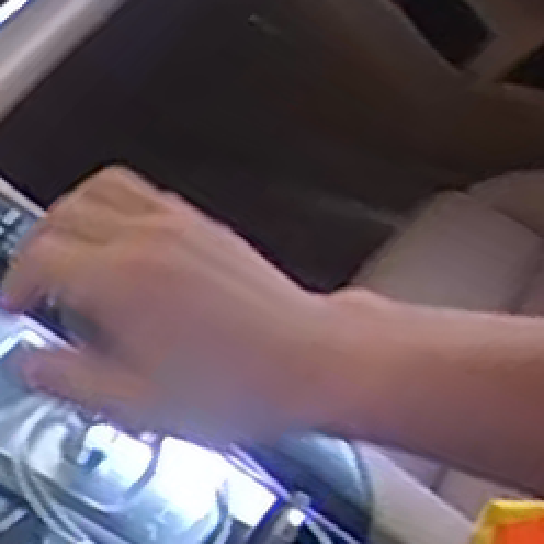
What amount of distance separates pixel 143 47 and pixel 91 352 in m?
0.841

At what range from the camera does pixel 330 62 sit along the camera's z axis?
1.424m

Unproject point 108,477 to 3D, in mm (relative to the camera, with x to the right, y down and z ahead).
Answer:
(-88, 110, 780)

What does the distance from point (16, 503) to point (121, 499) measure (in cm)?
7.3

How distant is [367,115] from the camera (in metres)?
1.464

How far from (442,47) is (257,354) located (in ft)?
2.890

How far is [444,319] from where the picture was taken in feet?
1.903

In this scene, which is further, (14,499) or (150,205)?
(14,499)

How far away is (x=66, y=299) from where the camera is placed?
1.939 ft

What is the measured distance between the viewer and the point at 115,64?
140.9cm

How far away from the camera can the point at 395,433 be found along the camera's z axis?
584 millimetres

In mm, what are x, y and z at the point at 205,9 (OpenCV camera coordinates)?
(-63, -250, 1366)

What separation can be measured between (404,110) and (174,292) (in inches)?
35.54

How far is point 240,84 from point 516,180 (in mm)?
326

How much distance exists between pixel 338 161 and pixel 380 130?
6.6 cm

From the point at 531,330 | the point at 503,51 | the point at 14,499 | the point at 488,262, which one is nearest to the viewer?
the point at 531,330

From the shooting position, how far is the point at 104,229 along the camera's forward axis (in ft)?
1.949

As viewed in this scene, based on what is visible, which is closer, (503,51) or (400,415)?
(400,415)

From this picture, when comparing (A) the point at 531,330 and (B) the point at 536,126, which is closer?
(A) the point at 531,330

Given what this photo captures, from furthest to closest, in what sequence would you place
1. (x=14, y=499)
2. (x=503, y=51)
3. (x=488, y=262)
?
(x=503, y=51), (x=488, y=262), (x=14, y=499)

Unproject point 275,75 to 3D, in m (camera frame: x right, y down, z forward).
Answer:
(0.004, -0.196, 1.436)

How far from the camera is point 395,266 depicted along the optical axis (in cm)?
129.4

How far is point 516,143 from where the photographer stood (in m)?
1.440
